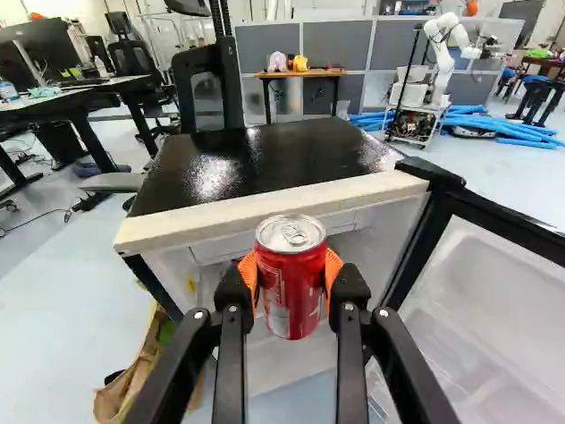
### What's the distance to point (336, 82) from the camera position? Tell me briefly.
I'd say 104.8 in.

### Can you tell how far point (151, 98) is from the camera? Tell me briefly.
Approximately 98.8 in.

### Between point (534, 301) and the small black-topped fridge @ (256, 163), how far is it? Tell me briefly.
They're about 17.3 in apart.

